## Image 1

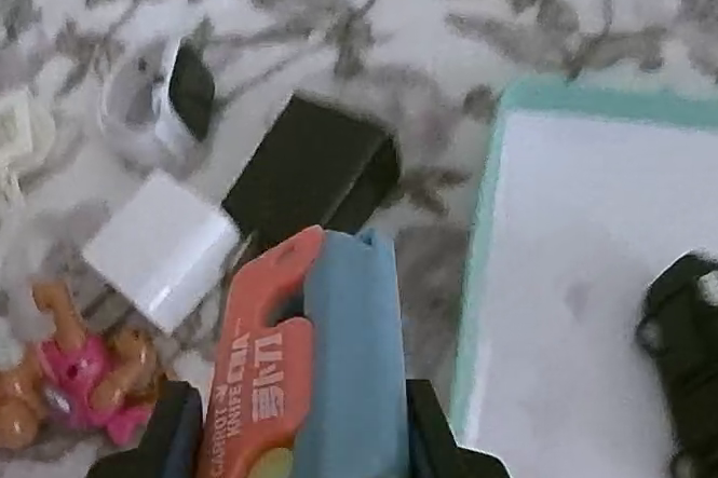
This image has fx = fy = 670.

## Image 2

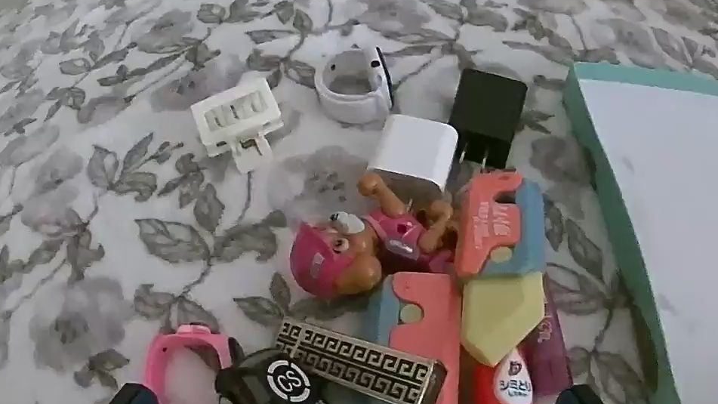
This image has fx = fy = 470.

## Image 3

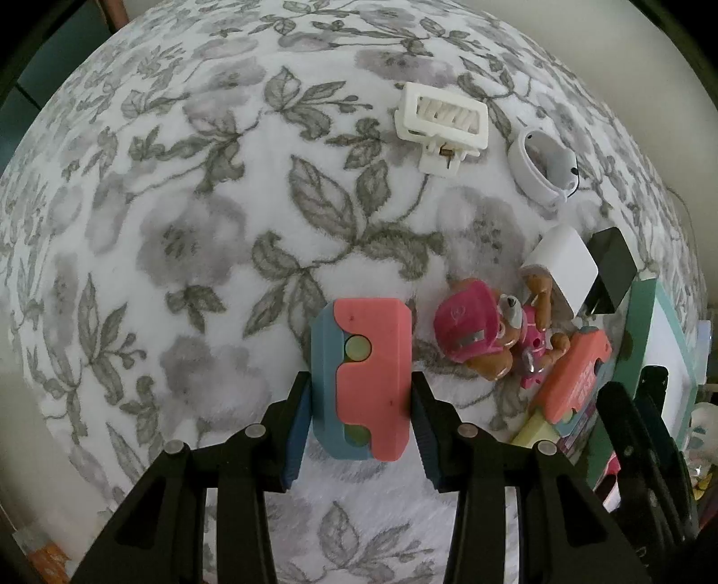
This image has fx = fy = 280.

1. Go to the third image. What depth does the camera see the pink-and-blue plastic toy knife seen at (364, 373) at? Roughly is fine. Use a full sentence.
Along the camera's viewing axis, the pink-and-blue plastic toy knife seen at (364, 373) is 11 cm out.
